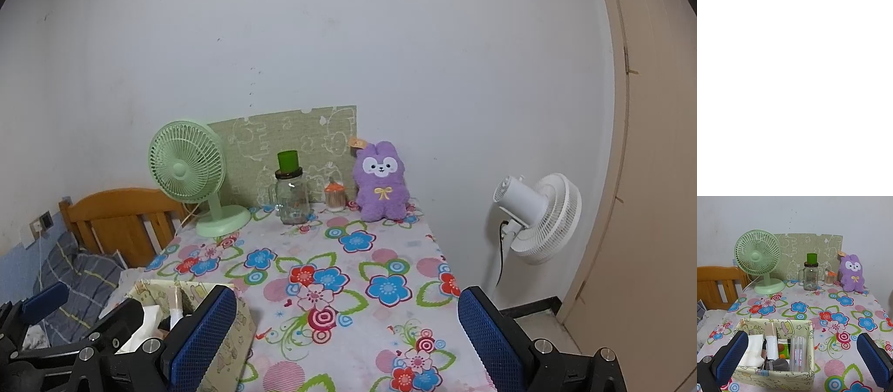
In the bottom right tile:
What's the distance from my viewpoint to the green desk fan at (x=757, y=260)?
53.3 cm
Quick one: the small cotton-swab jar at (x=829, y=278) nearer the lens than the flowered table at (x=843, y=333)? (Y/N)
N
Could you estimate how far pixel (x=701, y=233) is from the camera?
68.5 cm
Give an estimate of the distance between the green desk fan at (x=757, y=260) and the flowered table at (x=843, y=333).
43.9 cm
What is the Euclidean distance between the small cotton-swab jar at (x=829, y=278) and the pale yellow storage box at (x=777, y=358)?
53.6 cm
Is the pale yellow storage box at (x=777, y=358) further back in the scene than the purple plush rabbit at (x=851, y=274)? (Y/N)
N
